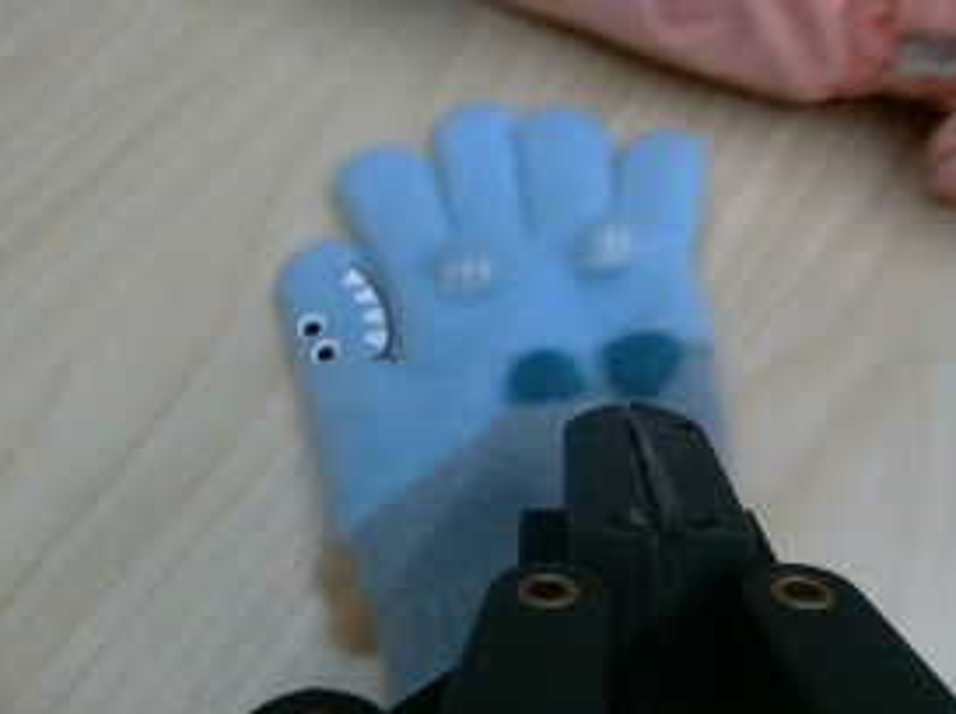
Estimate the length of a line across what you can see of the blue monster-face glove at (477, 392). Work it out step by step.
Actual size ≈ 7.8 cm
Edge pixels: (311, 430), (707, 340)
Size in pixels = sqrt((707 - 311)^2 + (430 - 340)^2) = 406 px
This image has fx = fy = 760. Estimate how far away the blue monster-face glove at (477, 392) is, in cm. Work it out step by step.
Depth = focal length * actual size / size in pixels = 760 * 7.8 / 406 = 14.6 cm
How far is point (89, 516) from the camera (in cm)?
13.0
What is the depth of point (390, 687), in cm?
10.4
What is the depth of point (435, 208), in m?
0.16
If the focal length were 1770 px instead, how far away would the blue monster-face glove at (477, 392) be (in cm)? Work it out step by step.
Depth = focal length * actual size / size in pixels = 1770 * 7.8 / 406 = 34.0 cm
